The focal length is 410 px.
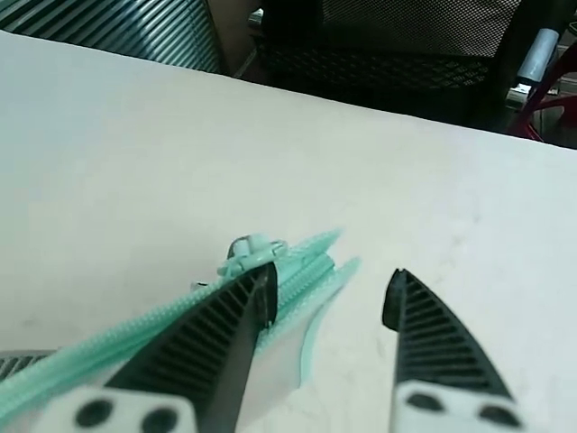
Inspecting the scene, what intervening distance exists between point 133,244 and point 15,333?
102 millimetres

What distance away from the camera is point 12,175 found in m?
0.365

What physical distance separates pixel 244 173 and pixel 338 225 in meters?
0.098

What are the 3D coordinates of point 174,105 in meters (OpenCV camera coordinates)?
(-0.123, -0.111, 0.406)

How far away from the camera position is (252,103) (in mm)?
409

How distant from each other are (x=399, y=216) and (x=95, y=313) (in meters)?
0.253

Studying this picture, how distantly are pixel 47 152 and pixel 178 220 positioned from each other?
14.8 centimetres

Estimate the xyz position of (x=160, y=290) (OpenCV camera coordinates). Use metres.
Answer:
(-0.107, 0.056, 0.314)

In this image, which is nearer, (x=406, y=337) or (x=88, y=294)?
(x=406, y=337)

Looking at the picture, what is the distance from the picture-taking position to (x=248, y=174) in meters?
0.368

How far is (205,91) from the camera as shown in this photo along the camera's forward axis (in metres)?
0.416

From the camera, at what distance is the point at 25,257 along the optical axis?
1.073ft

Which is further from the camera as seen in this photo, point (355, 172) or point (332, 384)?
point (355, 172)

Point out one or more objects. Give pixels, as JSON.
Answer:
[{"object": "slider", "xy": [253, 248]}]

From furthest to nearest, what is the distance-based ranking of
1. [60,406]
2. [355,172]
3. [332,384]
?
[355,172] > [332,384] > [60,406]

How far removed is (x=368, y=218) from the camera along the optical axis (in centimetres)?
34.7

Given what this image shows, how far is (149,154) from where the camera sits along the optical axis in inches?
14.88

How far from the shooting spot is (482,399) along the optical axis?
0.079 m
